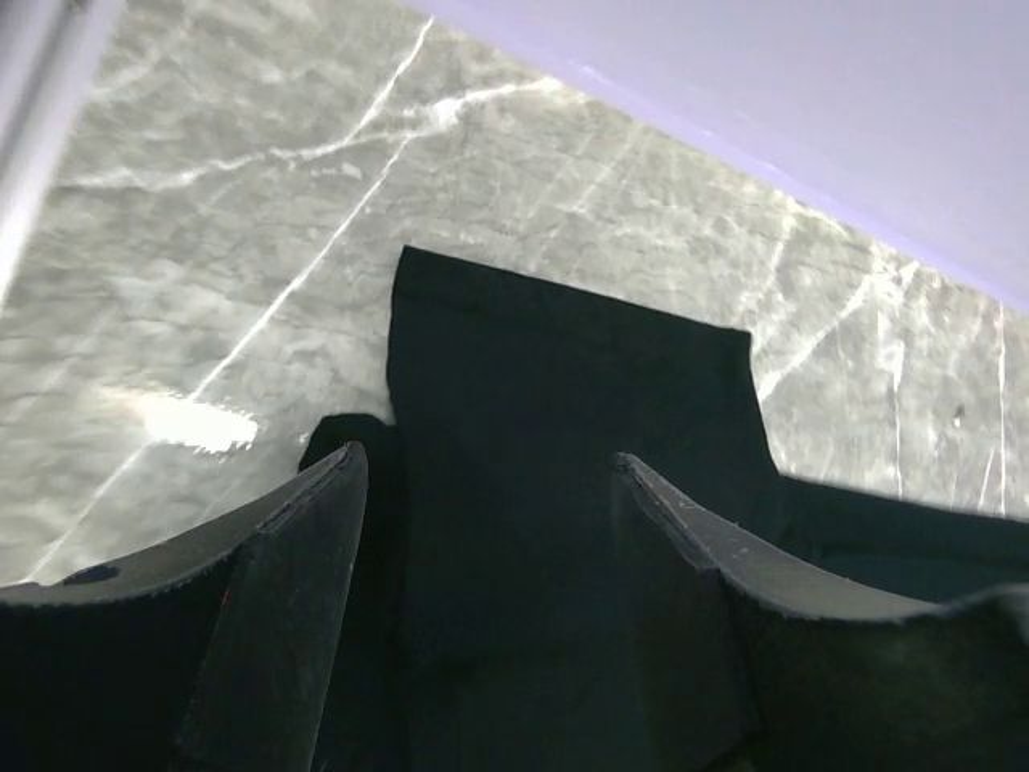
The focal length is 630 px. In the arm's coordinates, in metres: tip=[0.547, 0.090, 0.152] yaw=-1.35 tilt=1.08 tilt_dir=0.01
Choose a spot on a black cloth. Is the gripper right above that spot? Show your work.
Black cloth: pixel (523, 378)
Where the gripper would land: (387, 474)
Gap right in the image ≈ 0.061 m
Gap up in the image ≈ 0.046 m
Image right, in the arm's axes = (cos(yaw), sin(yaw)) = (cos(-1.35), sin(-1.35)) = (0.219, -0.976)
Image up, in the arm's axes = (-sin(yaw), cos(yaw)) = (0.976, 0.219)
Move = gap right · image right + gap up · image up = 0.061 · (0.219, -0.976) + 0.046 · (0.976, 0.219) = (0.058, -0.049) m
New position = tip + move = (0.547, 0.090) + (0.058, -0.049) = (0.605, 0.041) m
Distance to move = √(0.058² + (-0.049)²) = 0.076 m
Lined up (within 0.02 m)? 0.076 ≥ 0.02, so no
